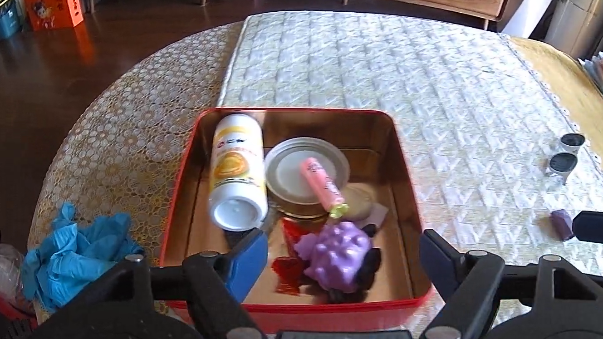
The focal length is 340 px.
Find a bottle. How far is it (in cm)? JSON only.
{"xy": [237, 197], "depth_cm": 22.8}
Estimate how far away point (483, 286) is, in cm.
7.8
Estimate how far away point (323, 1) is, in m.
1.739
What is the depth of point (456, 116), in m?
0.424
